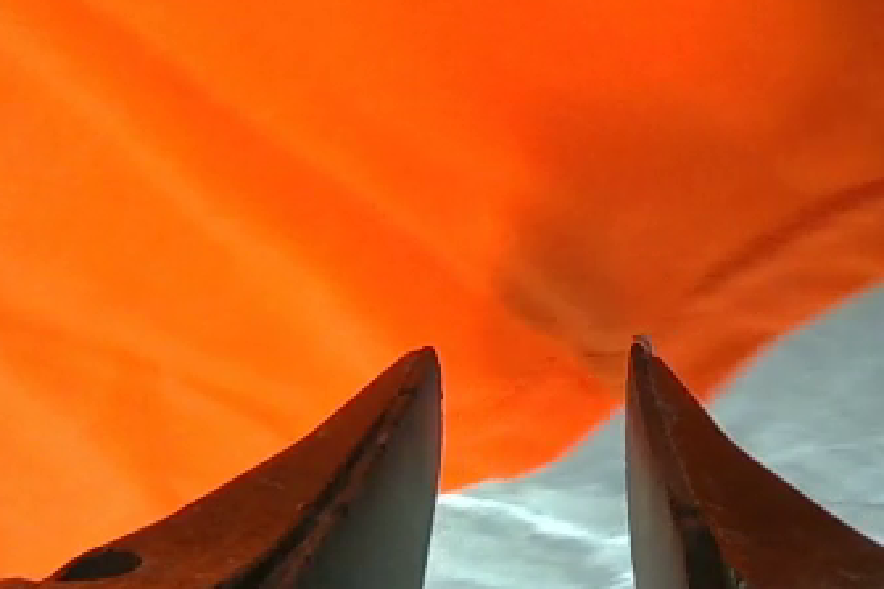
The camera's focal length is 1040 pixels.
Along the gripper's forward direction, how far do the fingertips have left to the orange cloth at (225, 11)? 29 mm.
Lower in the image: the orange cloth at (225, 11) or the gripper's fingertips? The gripper's fingertips.
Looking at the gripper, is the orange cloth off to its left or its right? Left.
